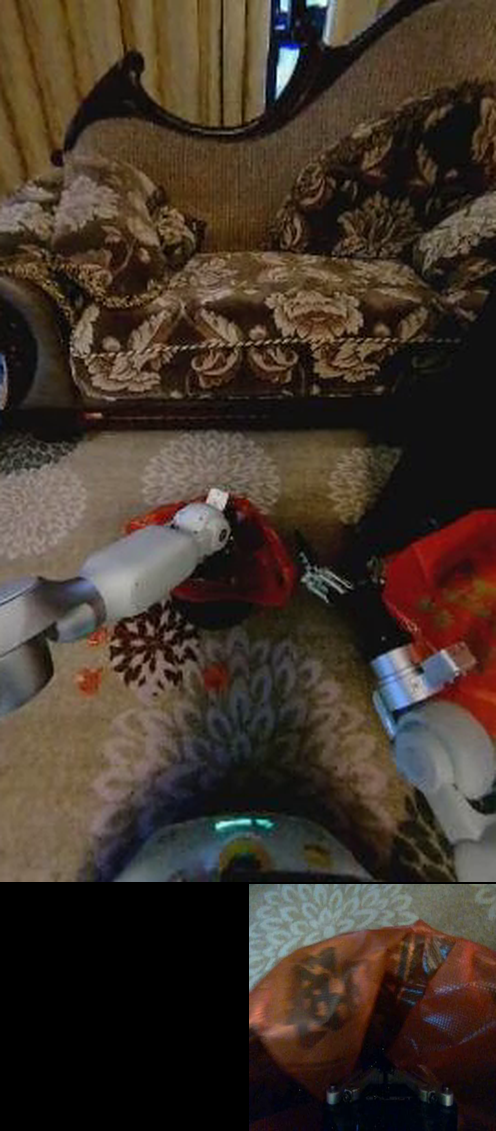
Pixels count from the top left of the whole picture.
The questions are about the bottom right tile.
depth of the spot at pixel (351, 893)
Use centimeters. 45.0 cm
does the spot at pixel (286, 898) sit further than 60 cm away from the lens nope
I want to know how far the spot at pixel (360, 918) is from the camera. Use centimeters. 42.7 cm
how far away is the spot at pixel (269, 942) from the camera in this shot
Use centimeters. 42.0 cm
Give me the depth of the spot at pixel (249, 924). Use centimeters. 43.8 cm
